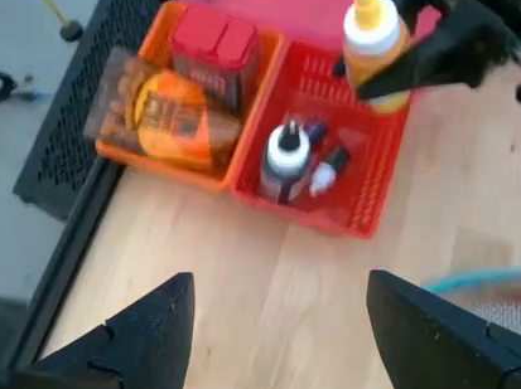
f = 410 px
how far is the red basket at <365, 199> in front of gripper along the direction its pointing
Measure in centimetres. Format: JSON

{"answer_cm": 22.1}

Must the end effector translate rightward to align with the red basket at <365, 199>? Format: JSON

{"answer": true}

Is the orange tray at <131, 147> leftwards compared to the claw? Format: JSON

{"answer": true}

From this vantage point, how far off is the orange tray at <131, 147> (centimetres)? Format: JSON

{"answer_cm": 33.1}

